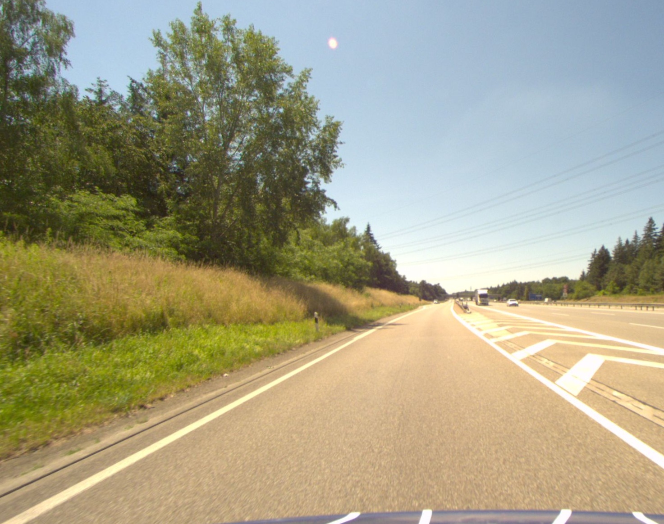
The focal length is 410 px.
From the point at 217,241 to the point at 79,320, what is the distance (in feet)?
69.5

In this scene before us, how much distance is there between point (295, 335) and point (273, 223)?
14710 millimetres

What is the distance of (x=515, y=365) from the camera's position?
976cm

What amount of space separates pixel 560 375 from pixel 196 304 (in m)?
10.4

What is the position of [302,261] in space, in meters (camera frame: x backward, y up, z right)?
(-41.50, -0.04, -2.32)

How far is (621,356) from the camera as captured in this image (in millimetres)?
10132

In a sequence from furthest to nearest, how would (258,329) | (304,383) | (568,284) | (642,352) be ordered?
(568,284) > (258,329) > (642,352) > (304,383)

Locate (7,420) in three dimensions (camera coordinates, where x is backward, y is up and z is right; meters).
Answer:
(-5.98, -2.00, -3.86)

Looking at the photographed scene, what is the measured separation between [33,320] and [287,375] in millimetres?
4451

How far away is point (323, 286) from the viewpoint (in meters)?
36.1

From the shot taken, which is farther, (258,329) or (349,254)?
(349,254)

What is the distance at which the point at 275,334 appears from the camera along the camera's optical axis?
15.2 m

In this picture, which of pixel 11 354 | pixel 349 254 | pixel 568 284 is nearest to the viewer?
pixel 11 354

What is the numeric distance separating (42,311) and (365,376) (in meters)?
6.02

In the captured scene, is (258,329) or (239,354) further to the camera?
(258,329)

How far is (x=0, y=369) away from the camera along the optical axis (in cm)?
730

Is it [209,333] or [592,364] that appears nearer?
[592,364]

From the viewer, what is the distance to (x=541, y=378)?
7928 millimetres

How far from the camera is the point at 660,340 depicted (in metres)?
13.7

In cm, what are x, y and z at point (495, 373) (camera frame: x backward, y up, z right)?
(-880, -259, 383)

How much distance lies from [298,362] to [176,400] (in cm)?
458

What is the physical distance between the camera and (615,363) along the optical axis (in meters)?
9.02

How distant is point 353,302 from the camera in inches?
1392
